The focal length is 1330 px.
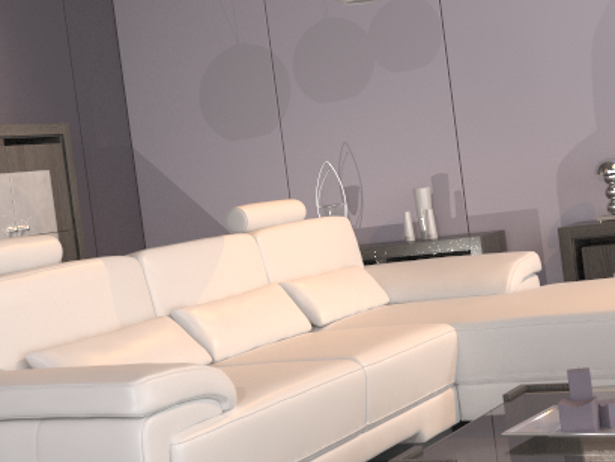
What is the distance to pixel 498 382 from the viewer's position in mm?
4395

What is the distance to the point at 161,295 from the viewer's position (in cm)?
411

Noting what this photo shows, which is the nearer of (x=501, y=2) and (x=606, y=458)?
(x=606, y=458)

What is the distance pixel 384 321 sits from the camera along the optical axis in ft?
15.1

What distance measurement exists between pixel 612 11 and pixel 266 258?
2636mm

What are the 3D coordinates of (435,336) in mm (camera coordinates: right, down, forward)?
(400, 333, 4257)

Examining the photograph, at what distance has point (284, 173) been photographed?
7387 millimetres

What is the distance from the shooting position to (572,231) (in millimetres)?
6279

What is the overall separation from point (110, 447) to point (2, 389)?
0.32 metres

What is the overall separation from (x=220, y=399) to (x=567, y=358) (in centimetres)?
154

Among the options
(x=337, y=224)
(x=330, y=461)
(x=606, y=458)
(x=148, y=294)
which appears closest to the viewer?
(x=606, y=458)

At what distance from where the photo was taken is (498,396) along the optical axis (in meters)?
4.39

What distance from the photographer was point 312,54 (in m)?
7.25

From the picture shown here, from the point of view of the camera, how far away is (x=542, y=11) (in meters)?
6.67

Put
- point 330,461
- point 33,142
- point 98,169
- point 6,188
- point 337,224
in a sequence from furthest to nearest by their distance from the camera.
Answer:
point 98,169 > point 33,142 > point 6,188 > point 337,224 > point 330,461

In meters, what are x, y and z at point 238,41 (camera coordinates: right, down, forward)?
(-0.39, -1.06, 7.45)

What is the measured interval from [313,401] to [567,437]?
0.74 meters

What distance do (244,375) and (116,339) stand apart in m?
0.38

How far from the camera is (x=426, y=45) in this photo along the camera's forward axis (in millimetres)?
6956

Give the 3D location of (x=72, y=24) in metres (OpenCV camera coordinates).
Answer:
(-1.32, -1.16, 7.44)

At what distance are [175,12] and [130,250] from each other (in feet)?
4.58

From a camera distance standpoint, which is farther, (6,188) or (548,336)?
(6,188)

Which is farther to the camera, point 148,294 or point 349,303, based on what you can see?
point 349,303
